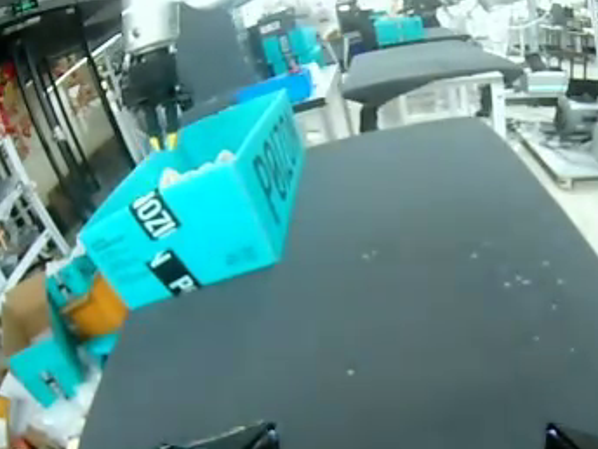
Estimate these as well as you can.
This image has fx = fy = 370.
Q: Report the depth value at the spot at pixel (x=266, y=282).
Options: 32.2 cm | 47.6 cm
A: 47.6 cm
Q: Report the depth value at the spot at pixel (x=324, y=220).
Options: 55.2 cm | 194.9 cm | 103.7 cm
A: 55.2 cm
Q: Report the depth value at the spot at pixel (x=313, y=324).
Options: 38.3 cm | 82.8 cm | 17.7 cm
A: 38.3 cm
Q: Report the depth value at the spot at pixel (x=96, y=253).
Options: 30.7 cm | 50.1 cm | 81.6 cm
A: 50.1 cm
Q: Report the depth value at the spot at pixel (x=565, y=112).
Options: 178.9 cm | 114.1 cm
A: 178.9 cm
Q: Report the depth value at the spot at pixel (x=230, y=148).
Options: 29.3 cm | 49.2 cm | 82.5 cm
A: 82.5 cm
